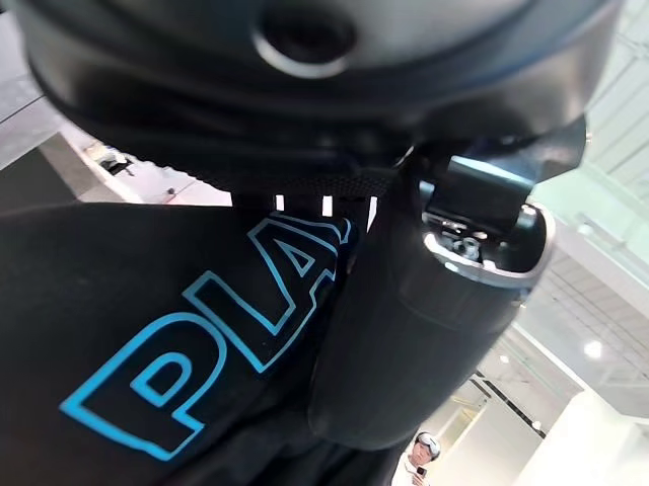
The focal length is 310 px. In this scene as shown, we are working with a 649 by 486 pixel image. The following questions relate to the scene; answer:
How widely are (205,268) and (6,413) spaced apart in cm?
4.2

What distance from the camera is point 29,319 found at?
5.7cm

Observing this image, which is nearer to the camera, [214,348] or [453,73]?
[453,73]

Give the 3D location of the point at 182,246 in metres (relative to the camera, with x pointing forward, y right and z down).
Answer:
(0.071, -0.036, -0.002)

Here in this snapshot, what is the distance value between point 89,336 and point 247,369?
34 mm

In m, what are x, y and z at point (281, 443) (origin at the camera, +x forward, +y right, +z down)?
(0.088, -0.016, 0.054)

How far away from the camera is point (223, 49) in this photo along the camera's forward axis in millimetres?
45

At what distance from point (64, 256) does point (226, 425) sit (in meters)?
0.053

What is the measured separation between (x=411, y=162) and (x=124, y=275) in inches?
2.63

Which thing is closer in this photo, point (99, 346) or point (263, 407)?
point (99, 346)

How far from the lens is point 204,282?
73 mm

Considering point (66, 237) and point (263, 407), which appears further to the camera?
point (263, 407)

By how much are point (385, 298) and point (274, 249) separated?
0.033m

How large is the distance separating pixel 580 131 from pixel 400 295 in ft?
0.164

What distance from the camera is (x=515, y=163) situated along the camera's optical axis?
6.0cm

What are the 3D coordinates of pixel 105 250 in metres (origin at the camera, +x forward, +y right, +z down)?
(0.064, -0.048, -0.001)

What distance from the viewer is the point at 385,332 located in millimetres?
71

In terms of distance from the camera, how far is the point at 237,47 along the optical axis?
0.148 feet

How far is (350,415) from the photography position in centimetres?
8.1

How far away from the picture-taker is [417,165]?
0.222 ft

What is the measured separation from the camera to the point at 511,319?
0.068m
